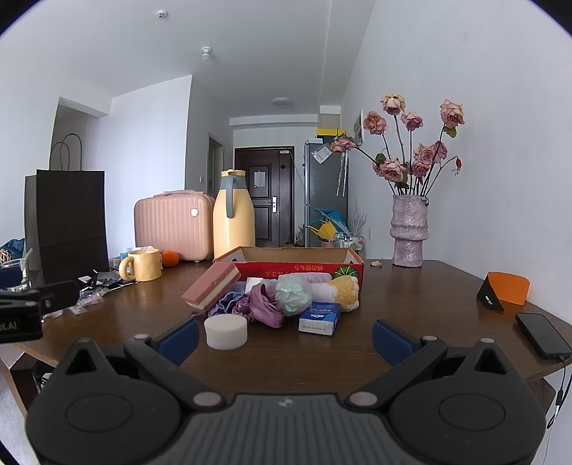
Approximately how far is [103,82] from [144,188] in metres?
1.670

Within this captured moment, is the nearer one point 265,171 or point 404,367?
point 404,367

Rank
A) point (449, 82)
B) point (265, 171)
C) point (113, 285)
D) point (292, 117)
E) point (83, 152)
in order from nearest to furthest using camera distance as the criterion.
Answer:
point (113, 285)
point (449, 82)
point (83, 152)
point (292, 117)
point (265, 171)

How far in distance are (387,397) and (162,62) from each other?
345.3 cm

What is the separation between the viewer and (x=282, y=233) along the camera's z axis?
520.3cm

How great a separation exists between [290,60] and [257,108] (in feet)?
5.856

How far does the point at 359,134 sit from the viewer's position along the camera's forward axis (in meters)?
2.340

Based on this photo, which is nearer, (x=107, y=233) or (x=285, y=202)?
(x=107, y=233)

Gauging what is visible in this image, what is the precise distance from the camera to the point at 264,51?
222.9 cm

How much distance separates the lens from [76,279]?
0.560m

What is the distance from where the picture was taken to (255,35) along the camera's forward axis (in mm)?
1904

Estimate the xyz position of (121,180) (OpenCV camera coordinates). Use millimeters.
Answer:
(-2209, -1040, 2931)

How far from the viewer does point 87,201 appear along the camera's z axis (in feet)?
1.929

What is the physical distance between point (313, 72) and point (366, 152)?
4.846 ft

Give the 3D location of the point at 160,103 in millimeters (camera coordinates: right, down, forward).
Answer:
(-1632, -2003, 2725)

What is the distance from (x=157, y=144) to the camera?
2.828 m

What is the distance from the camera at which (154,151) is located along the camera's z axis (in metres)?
2.846

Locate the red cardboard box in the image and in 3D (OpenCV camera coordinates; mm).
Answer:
(297, 267), at (21, 18, 558)
